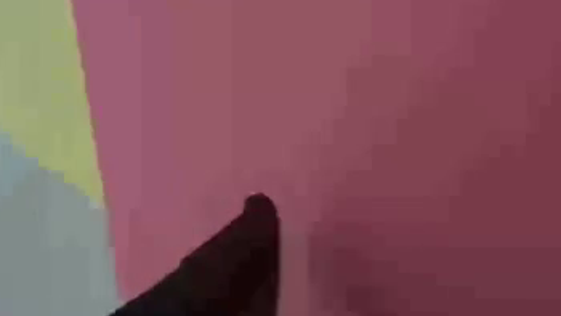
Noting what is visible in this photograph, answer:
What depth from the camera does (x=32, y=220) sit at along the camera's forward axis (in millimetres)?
208

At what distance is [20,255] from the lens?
8.15 inches

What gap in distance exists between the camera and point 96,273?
18.3cm

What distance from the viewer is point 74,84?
0.22 metres

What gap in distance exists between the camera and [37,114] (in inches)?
8.87

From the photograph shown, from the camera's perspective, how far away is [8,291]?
0.674ft

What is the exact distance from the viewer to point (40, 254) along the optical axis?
20.1 cm

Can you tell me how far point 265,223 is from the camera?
91mm

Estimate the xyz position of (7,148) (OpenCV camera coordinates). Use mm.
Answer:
(-119, -4, 231)

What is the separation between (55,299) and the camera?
190 millimetres

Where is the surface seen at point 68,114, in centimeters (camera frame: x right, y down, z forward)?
(-8.6, -1.8, 21.3)

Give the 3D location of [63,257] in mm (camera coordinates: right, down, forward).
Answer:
(-79, 36, 194)
